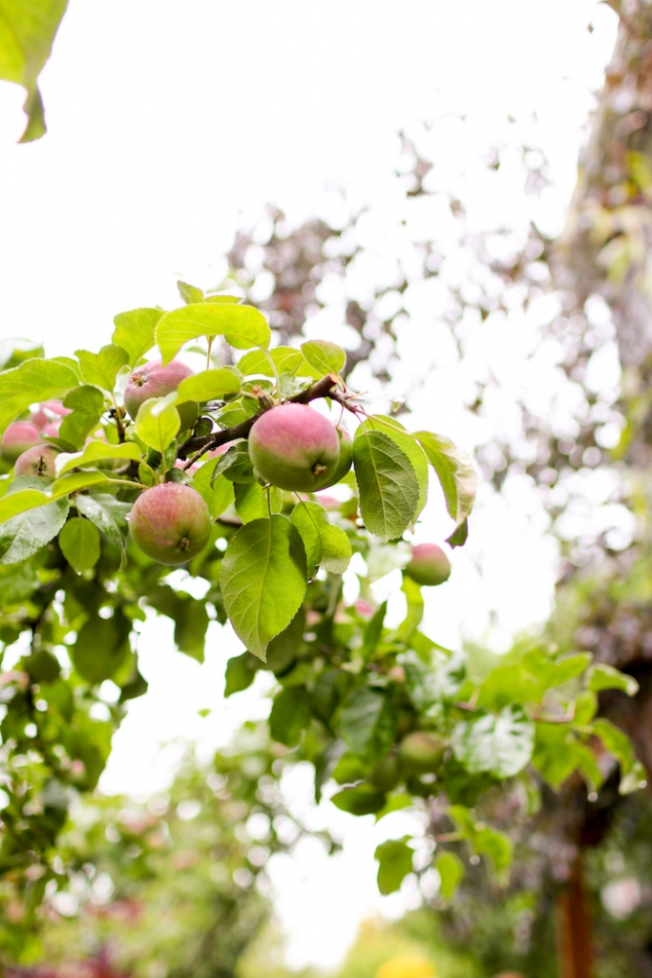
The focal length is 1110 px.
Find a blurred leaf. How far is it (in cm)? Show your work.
Position in the image: (494, 742)
Edges: (452, 750), (534, 735)
Size in pixels = √((534 − 452)² + (750 − 735)²) = 83 px
Physical size ≈ 5.9 cm
Distance = focal length × physical size / size in pixels = 1110 × 5.9 / 83 = 78.9 cm
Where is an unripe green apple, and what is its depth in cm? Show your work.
Position in the image: (294, 447)
Edges: (254, 423), (334, 472)
Size in pixels = √((334 − 254)² + (472 − 423)²) = 94 px
Physical size ≈ 4.8 cm
Distance = focal length × physical size / size in pixels = 1110 × 4.8 / 94 = 56.7 cm
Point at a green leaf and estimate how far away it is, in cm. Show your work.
Position in the image: (263, 579)
Edges: (255, 652), (273, 518)
Size in pixels = √((273 − 255)² + (652 − 518)²) = 135 px
Physical size ≈ 7.8 cm
Distance = focal length × physical size / size in pixels = 1110 × 7.8 / 135 = 64.1 cm
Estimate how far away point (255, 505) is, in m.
0.659
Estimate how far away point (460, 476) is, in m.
0.625
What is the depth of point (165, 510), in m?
0.602
